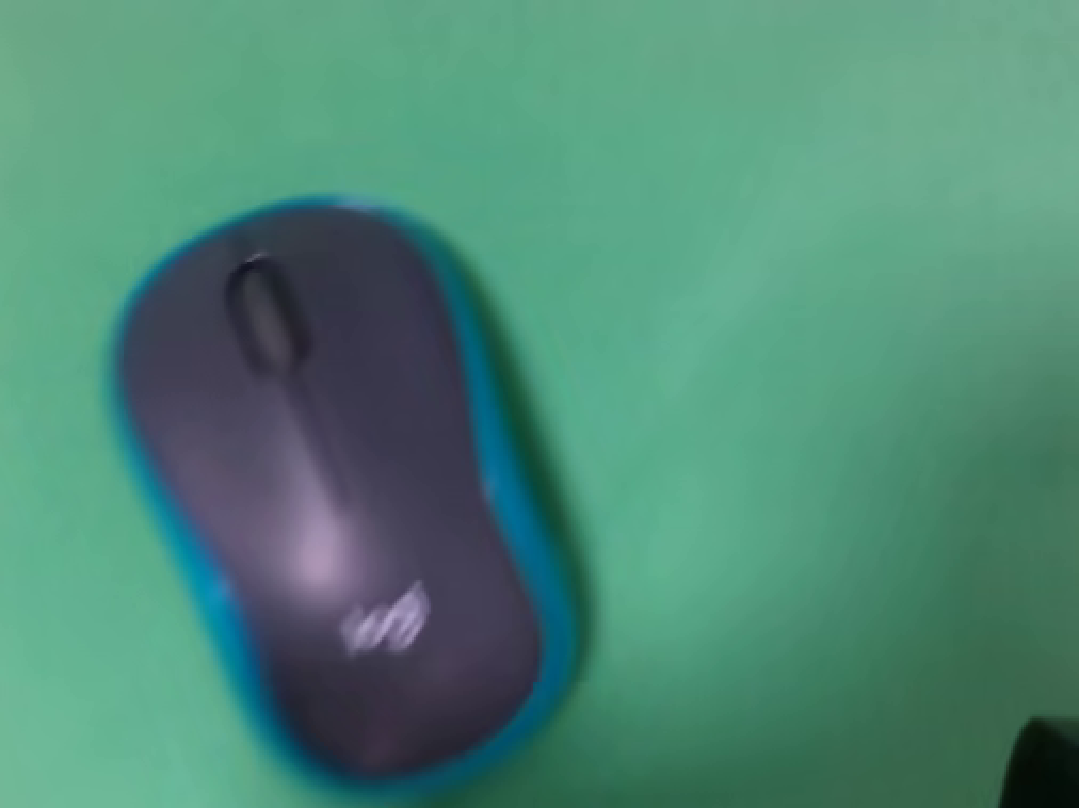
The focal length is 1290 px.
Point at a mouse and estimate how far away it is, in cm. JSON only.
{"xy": [323, 453], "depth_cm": 16.7}
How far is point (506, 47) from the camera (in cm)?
19.6
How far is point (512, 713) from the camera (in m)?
0.173
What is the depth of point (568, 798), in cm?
19.1
